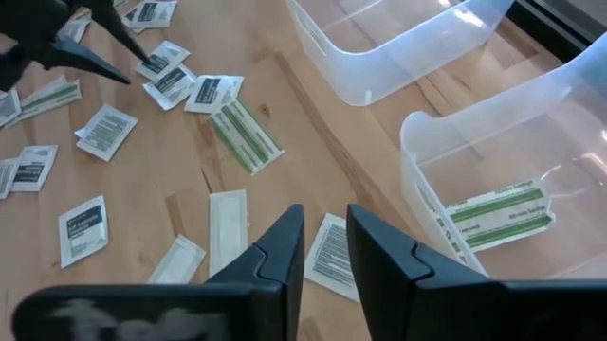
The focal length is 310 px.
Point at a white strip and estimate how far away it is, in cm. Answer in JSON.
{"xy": [229, 231], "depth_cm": 27.5}
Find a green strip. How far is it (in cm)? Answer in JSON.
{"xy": [534, 194], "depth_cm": 23.8}
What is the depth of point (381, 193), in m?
0.267
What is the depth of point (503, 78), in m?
0.296
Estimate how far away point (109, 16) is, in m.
0.304
